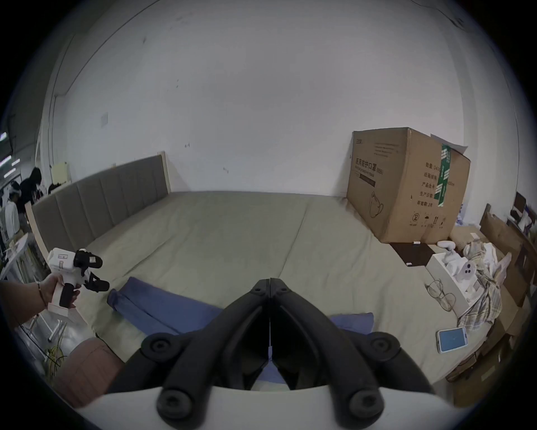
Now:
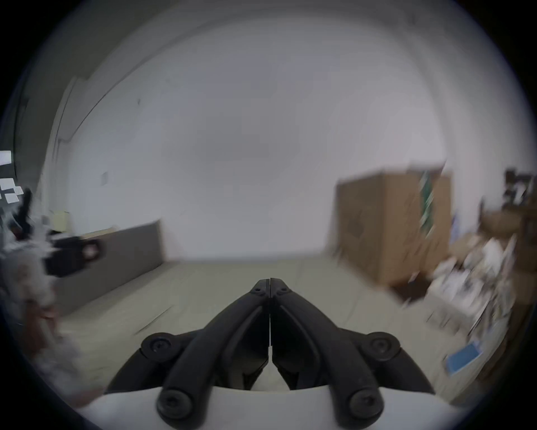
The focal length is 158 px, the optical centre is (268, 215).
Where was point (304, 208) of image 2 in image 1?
[318, 149]
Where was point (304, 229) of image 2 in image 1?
[314, 170]
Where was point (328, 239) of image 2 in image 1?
[337, 186]
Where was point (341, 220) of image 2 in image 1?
[355, 169]
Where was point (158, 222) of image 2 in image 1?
[161, 155]
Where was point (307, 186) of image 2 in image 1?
[324, 127]
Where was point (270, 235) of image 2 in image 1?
[278, 171]
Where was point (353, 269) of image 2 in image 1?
[360, 219]
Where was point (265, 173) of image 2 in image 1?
[281, 107]
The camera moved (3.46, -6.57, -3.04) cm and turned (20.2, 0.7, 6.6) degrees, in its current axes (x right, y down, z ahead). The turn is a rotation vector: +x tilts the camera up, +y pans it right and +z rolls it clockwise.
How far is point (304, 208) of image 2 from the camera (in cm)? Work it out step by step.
Same point in image 1: (318, 149)
Lens distortion: too large to triangulate
Depth ≈ 113.6 cm
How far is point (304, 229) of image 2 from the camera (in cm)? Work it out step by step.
Same point in image 1: (314, 170)
Lens distortion: small
With the camera's turn undone = (314, 170) rotated by (-20.2, -0.7, -6.6) degrees = (308, 222)
Shift in y = 222 - 229 = -7 px, too small to triangulate
Depth ≈ 115.0 cm
